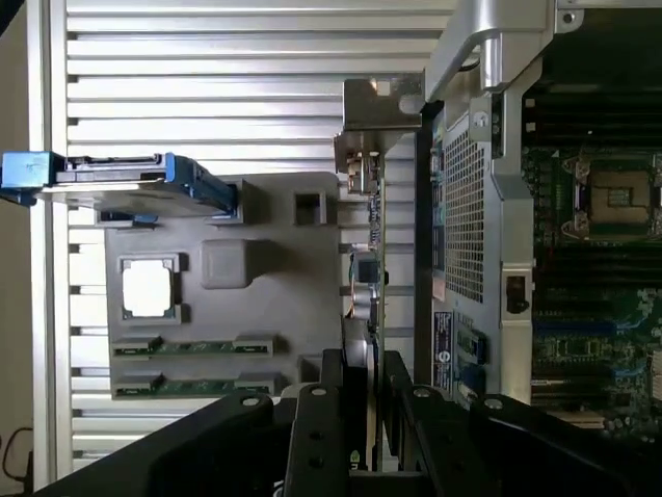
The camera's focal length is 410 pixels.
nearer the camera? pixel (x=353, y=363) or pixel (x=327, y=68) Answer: pixel (x=353, y=363)
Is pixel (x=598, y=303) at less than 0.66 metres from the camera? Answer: yes
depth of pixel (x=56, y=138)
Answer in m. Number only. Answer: 0.384
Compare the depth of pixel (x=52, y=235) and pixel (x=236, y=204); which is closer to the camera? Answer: pixel (x=236, y=204)
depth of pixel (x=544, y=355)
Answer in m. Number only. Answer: 0.363
